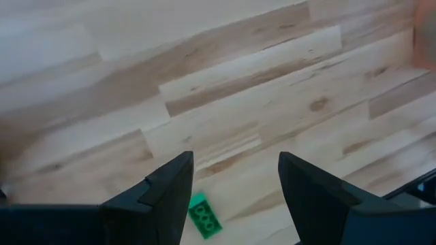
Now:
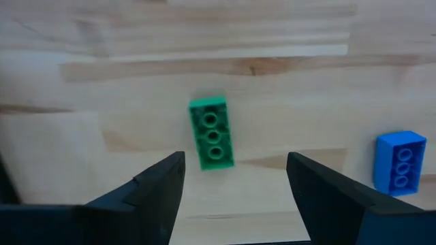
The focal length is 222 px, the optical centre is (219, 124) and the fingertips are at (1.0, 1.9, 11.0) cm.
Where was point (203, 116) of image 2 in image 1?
[196, 209]
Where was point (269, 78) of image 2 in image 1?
[225, 171]
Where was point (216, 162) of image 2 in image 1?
[211, 231]
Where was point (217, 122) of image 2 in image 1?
[204, 209]
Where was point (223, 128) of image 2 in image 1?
[208, 210]
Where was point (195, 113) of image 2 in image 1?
[190, 210]
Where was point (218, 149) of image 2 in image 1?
[210, 224]
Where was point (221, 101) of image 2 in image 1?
[203, 198]
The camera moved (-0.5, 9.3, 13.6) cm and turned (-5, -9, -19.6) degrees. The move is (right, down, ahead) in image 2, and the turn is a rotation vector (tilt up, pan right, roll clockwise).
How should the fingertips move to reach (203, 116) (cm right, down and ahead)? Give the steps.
In image 1: (196, 209)
Lens distortion: small
With the camera's turn undone = (196, 209) rotated by (5, 9, 19.6) degrees = (208, 181)
Shift in y = 181 − 116 = 65 px
Pixels from centre = 181 − 124 = 57 px
Depth = (focal length × move down − pixels from centre × move ahead) / shift = (222 × 9.3 − 57 × 13.6) / 65 = (2064.6 − 775.2) / 65 = 1289.4 / 65 = 19.8 cm
Right of the camera = (x − centre x) × depth / focal length = (203 − 219) × 19.8 / 222 = -1.4 cm
Down from the camera = (y − centre y) × depth / focal length = (116 − 124) × 19.8 / 222 = -0.7 cm
From the fingertips = (right, down, depth) − fingertips = (-1.4, -0.7, 19.8) − (1.0, 1.9, 11.0) = (-2.4, -2.6, 8.8) cm
If I closed now, would that point be between the fingertips? no
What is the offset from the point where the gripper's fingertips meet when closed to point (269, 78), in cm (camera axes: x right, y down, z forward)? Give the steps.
In image 1: (225, 171)
Lens distortion: small
With the camera's turn undone = (225, 171) rotated by (5, 9, 19.6) degrees = (246, 157)
Shift in y = 157 − 78 = 79 px
Pixels from centre = 157 − 124 = 33 px
Depth = (focal length × move down − pixels from centre × move ahead) / shift = (222 × 9.3 − 33 × 13.6) / 79 = (2064.6 − 448.8) / 79 = 1615.8 / 79 = 20.5 cm
Right of the camera = (x − centre x) × depth / focal length = (269 − 219) × 20.5 / 222 = 4.6 cm
Down from the camera = (y − centre y) × depth / focal length = (78 − 124) × 20.5 / 222 = -4.2 cm
From the fingertips = (right, down, depth) − fingertips = (4.6, -4.2, 20.5) − (1.0, 1.9, 11.0) = (3.6, -6.1, 9.5) cm
If I closed now, would that point be between the fingertips? no
